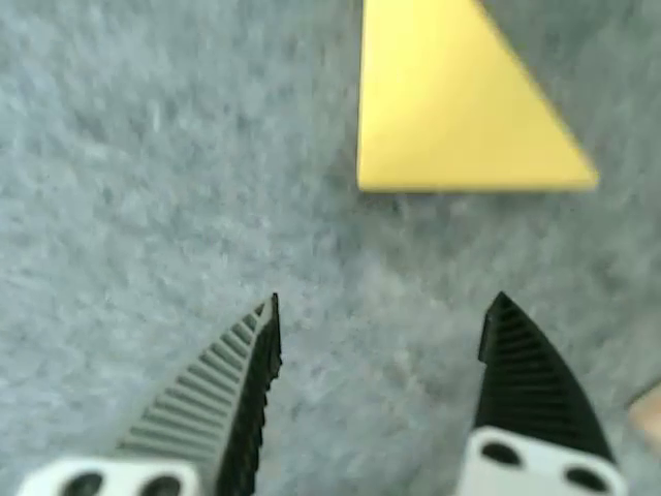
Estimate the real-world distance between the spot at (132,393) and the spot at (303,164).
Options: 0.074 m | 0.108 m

0.108 m

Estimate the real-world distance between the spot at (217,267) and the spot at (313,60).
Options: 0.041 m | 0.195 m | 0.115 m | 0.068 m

0.068 m

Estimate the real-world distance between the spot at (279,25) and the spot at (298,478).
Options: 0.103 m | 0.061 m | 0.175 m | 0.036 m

0.175 m

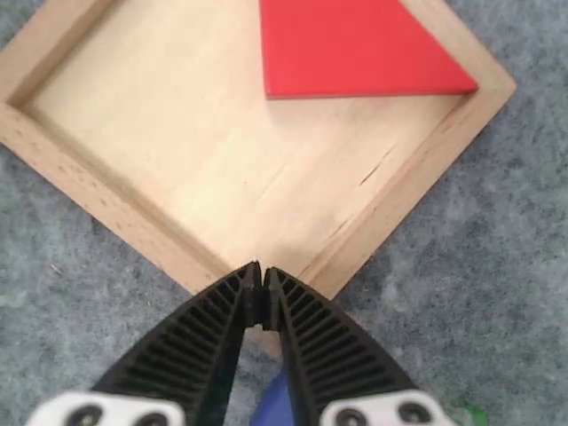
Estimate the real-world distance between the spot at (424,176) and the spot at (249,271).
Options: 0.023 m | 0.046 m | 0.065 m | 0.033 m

0.065 m

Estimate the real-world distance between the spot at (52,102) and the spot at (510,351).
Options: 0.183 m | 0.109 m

0.183 m

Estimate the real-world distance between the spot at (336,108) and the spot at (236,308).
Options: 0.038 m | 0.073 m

0.073 m

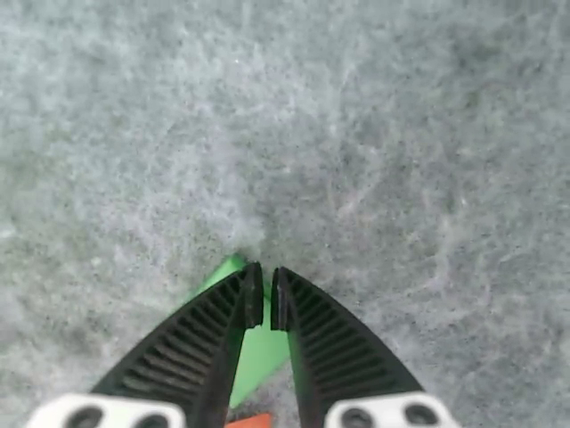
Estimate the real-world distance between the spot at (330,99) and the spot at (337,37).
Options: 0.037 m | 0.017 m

0.017 m

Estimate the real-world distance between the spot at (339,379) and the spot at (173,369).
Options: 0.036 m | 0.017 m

0.036 m

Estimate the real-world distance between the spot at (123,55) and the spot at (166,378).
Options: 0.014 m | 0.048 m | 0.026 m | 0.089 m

0.089 m

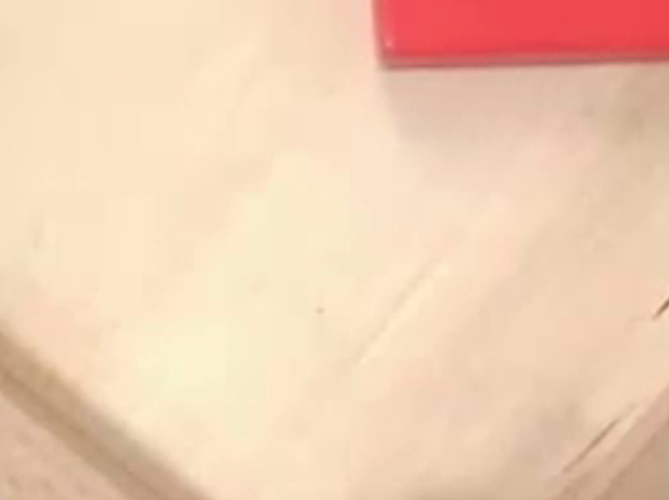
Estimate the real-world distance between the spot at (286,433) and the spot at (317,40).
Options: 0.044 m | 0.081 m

0.044 m

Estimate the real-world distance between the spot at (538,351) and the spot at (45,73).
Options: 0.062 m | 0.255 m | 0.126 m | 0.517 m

0.062 m

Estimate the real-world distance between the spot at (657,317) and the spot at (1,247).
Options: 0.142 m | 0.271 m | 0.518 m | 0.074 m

0.074 m

